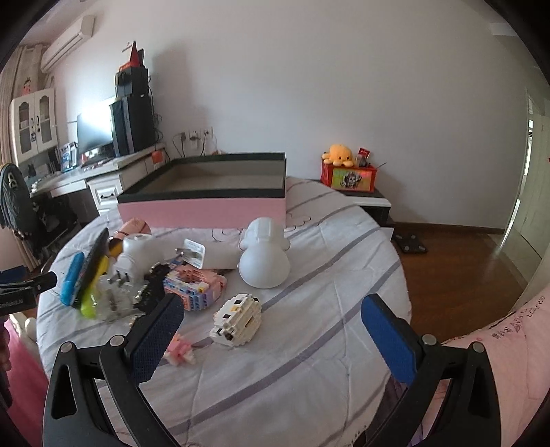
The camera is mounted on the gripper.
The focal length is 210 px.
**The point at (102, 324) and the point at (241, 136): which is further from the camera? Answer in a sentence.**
Of the point at (102, 324) and the point at (241, 136), the one farther from the camera is the point at (241, 136).

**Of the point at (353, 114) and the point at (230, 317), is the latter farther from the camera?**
no

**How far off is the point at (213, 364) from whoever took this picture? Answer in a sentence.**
The distance from the camera to the point at (213, 364) is 13.1 centimetres.

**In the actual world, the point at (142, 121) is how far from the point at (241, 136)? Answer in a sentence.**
distance from the point at (142, 121) to the point at (241, 136) is roughly 66.5 centimetres

